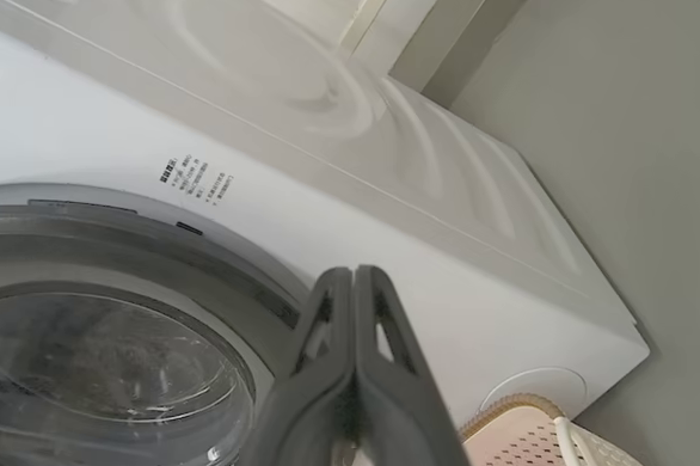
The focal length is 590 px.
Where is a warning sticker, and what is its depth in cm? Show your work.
Pixel: (204, 182)
Endpoints: (164, 163), (226, 193)
Span in the image = sqrt((226 - 164)**2 + (193 - 163)**2) = 69 px
Physical span ~ 4.9 cm
Distance from the camera = focal length * physical span / span in the image = 590 * 4.9 / 69 = 41.9 cm
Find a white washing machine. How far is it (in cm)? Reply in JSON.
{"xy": [34, 167], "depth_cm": 41.9}
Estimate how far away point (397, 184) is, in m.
0.52
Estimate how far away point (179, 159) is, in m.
0.42
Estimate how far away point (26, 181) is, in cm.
42.4
